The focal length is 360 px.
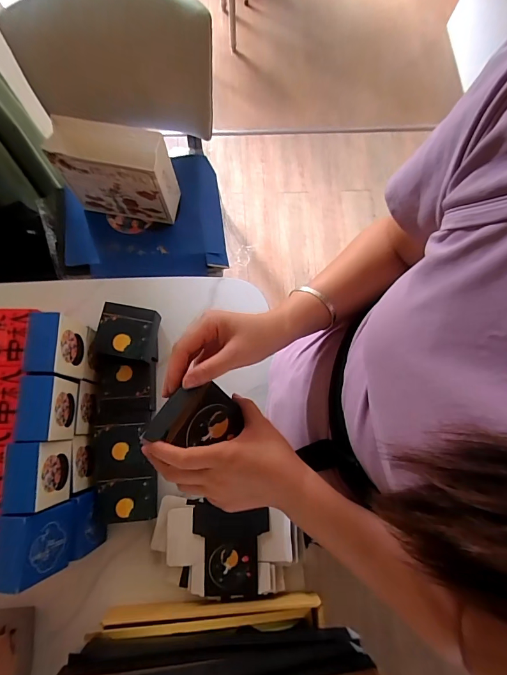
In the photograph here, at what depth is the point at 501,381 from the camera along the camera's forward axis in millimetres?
231

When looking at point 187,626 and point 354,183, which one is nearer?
point 187,626

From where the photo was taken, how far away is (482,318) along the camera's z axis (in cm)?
23.9

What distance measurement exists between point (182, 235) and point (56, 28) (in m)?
0.51

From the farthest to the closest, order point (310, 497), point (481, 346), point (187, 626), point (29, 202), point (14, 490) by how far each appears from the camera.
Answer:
1. point (29, 202)
2. point (187, 626)
3. point (14, 490)
4. point (310, 497)
5. point (481, 346)

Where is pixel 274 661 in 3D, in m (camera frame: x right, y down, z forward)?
(0.027, 0.423, 0.466)

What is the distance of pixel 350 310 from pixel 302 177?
131.0 centimetres

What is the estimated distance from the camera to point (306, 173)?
5.166 feet

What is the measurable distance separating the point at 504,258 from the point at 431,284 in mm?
51

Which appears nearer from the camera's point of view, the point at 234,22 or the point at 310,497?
the point at 310,497

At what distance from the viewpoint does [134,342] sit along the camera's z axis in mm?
590

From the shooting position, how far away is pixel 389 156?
159.3cm

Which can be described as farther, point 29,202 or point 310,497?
point 29,202

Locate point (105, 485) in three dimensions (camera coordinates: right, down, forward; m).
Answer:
(-0.235, 0.235, 0.574)

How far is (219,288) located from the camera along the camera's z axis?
71.4cm

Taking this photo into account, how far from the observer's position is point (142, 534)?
0.59 meters

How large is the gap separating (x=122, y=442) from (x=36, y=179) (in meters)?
1.19

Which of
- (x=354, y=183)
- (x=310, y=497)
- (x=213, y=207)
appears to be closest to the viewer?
(x=310, y=497)

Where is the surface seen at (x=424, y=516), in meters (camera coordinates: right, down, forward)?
(0.117, 0.122, 0.246)

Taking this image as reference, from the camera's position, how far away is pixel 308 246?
59.98 inches

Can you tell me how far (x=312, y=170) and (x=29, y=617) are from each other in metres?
1.65

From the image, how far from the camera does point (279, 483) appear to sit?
0.35m

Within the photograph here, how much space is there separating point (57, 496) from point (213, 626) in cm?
30.6
